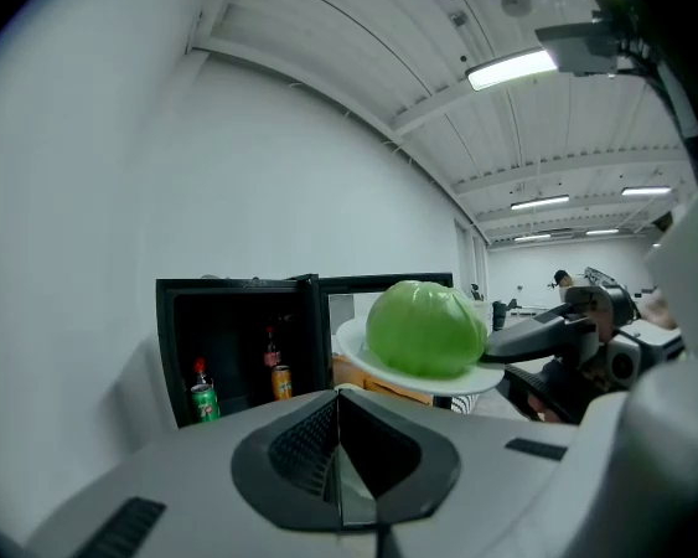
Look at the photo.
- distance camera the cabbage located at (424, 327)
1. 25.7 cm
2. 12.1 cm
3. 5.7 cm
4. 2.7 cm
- 2.
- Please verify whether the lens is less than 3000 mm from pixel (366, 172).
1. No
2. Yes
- 2.
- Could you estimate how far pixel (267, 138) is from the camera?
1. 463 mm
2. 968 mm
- 2.
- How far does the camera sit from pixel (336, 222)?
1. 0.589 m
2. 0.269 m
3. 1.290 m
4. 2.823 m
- 3.
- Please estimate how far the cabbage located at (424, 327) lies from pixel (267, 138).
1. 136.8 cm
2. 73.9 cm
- 1.
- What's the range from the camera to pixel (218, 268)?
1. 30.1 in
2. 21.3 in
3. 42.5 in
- 1.
